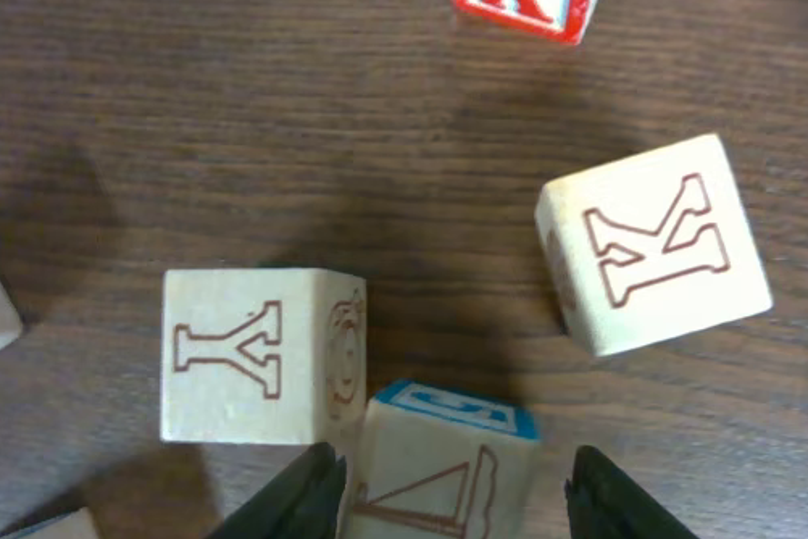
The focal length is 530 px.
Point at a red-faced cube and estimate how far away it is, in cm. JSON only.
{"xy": [550, 13], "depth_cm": 11.1}
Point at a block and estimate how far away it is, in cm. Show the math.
Pixel: (265, 326)
Endpoints: (263, 270), (263, 442)
Size in the image = 442 - 270 = 172 px
Actual size ~ 3.0 cm
Depth = focal length * actual size / size in the image = 530 * 3.0 / 172 = 9.2 cm
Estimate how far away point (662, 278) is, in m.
0.085
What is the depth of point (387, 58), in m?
0.126
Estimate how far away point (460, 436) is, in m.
0.088
